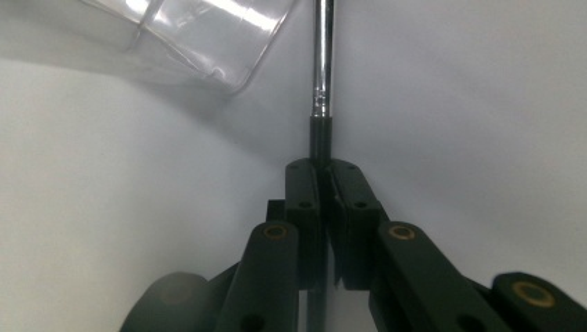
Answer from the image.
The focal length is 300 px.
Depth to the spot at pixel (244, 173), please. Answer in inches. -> around 4.4 in
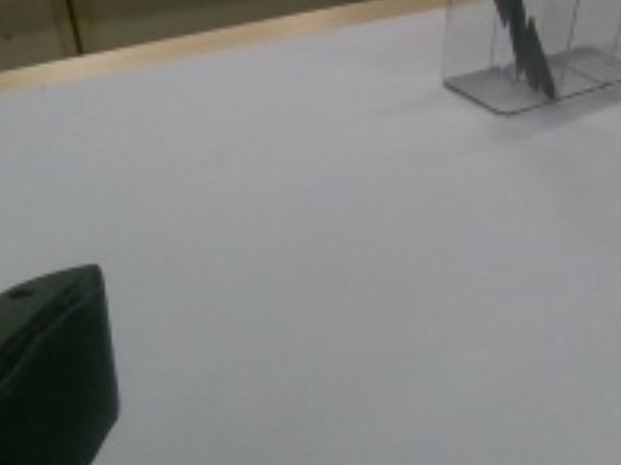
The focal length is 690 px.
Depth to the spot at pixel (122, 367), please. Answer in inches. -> around 9.0 in
